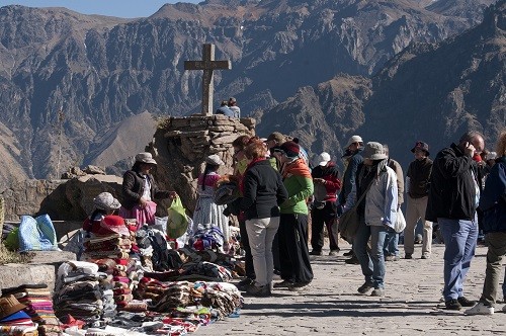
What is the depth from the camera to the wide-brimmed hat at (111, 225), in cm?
1130.5
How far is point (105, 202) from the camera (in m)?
11.633
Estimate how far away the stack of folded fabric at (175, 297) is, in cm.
1032.0
